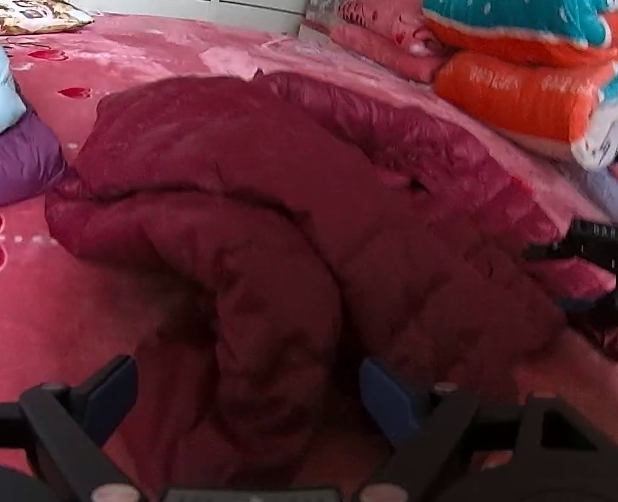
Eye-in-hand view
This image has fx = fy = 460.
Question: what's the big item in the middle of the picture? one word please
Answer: jacket

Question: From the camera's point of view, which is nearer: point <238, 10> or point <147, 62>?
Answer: point <147, 62>

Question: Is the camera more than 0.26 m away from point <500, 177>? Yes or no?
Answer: Yes.

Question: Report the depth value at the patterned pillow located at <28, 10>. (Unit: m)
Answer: 0.788

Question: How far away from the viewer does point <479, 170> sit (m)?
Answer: 0.544

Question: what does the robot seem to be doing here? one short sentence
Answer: it seems to be folding or handling clothes on a soft surface.

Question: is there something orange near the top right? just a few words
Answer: yes, there is

